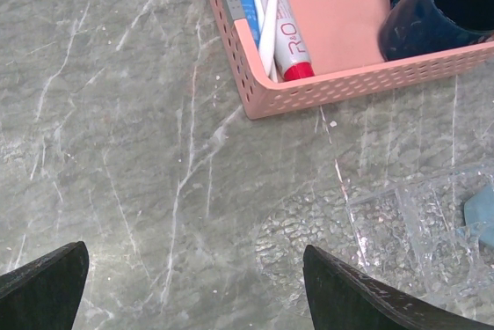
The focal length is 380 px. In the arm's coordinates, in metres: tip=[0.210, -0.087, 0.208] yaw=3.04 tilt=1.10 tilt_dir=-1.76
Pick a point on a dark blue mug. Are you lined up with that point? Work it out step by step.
Dark blue mug: at (433, 23)
Spot straight below the gripper: (165, 272)
Offset right in the picture ≈ 0.230 m
Offset up in the picture ≈ 0.223 m
Picture right, in the arm's axes = (cos(yaw), sin(yaw)) = (cos(3.04), sin(3.04)) = (-0.995, 0.101)
Picture up, in the arm's axes = (-sin(yaw), cos(yaw)) = (-0.101, -0.995)
Move = offset right × picture right + offset up × picture up = 0.230 × (-0.995, 0.101) + 0.223 × (-0.101, -0.995) = (-0.251, -0.199) m
New position = tip + move = (0.210, -0.087) + (-0.251, -0.199) = (-0.041, -0.286) m
Length of the move = √((-0.251)² + (-0.199)²) = 0.320 m
Lined up (within 0.02 m)? 0.320 ≥ 0.02, so no
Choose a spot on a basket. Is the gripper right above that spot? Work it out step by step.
Basket: at (353, 73)
Spot straight below the gripper: (165, 272)
Offset right in the picture ≈ 0.144 m
Offset up in the picture ≈ 0.161 m
Picture right, in the arm's axes = (cos(yaw), sin(yaw)) = (cos(3.04), sin(3.04)) = (-0.995, 0.101)
Picture up, in the arm's axes = (-sin(yaw), cos(yaw)) = (-0.101, -0.995)
Move = offset right × picture right + offset up × picture up = 0.144 × (-0.995, 0.101) + 0.161 × (-0.101, -0.995) = (-0.160, -0.146) m
New position = tip + move = (0.210, -0.087) + (-0.160, -0.146) = (0.050, -0.233) m
Length of the move = √((-0.160)² + (-0.146)²) = 0.217 m
Lined up (within 0.02 m)? 0.217 ≥ 0.02, so no
